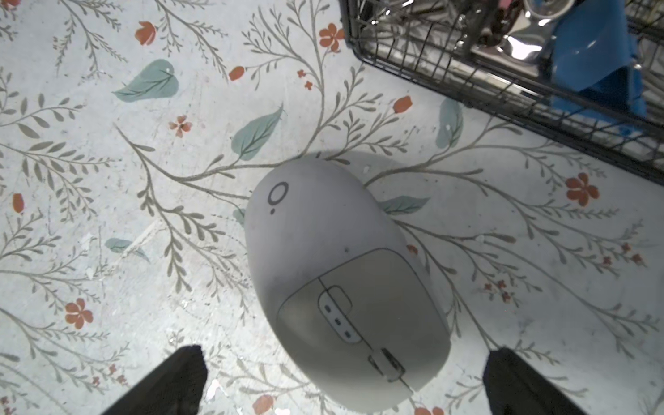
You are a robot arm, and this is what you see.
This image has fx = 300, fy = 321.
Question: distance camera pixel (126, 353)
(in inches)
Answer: 6.2

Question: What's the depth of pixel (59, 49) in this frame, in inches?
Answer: 6.3

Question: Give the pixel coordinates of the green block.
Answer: green block not visible

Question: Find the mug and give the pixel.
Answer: not in this picture

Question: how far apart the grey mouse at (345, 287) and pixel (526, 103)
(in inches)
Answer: 4.5

